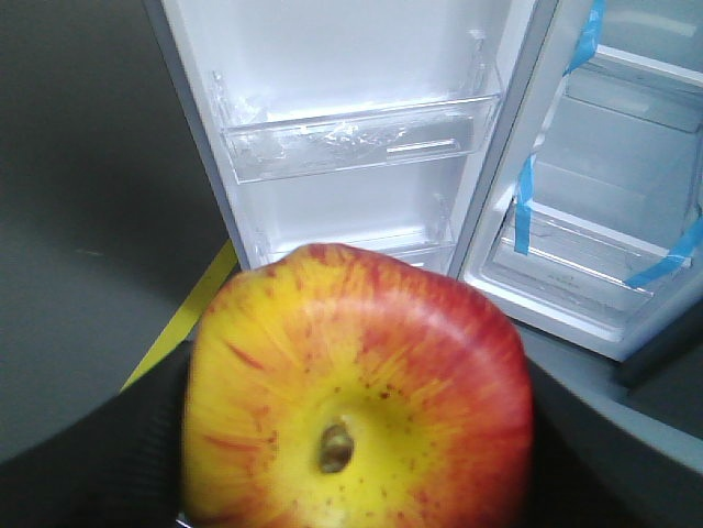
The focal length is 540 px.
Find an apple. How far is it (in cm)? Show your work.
Location: (359, 396)
Opposite edges: (188, 386), (529, 386)
Size in pixels = 529 - 188 = 341 px
Physical size ≈ 5.9 cm
Depth = focal length * physical size / size in pixels = 540 * 5.9 / 341 = 9.3 cm
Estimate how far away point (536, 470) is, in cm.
9.1
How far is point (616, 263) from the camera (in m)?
0.97
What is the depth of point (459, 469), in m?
0.09
